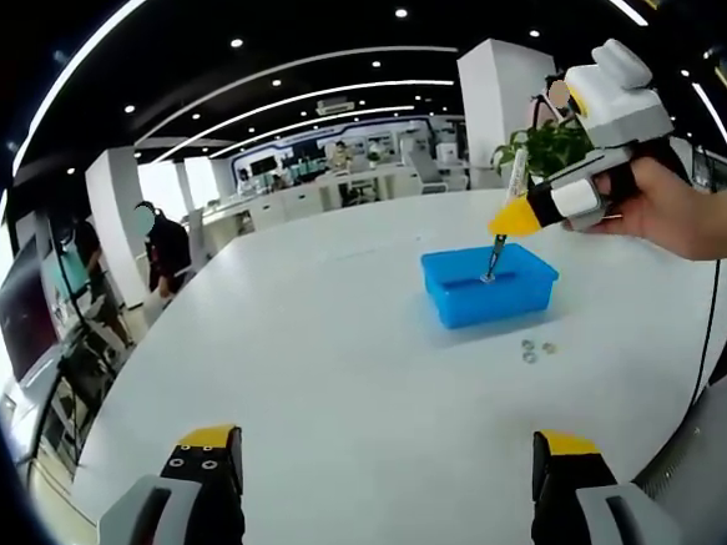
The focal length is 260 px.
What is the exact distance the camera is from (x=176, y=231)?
4.684 ft

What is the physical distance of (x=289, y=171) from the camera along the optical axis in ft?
16.321

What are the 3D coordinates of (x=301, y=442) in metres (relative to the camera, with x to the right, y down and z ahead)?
(-0.062, 0.153, 0.202)

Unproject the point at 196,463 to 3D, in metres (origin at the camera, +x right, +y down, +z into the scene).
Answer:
(-0.061, 0.062, 0.059)

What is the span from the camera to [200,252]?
62.21 inches

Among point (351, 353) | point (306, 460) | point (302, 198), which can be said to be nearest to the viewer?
point (306, 460)

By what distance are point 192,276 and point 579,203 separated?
181.2cm

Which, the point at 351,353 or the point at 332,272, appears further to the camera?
the point at 332,272

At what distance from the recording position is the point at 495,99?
2.266 metres

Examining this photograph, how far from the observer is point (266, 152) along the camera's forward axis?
210.08 inches

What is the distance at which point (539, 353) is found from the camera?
0.770ft

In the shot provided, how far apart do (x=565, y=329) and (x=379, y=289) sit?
287 millimetres

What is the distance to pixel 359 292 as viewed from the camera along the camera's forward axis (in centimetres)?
43.1

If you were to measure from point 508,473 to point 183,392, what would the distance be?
39.6cm

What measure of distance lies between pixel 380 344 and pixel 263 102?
199.12 inches

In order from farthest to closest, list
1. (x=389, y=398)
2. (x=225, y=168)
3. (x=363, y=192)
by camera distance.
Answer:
(x=225, y=168)
(x=363, y=192)
(x=389, y=398)

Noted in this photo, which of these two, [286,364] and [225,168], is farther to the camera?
[225,168]

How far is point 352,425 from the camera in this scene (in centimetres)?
21.2

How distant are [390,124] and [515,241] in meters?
5.589

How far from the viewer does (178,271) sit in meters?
1.385

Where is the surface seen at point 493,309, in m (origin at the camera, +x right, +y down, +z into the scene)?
(0.158, 0.043, 0.291)

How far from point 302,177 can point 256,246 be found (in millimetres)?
4595
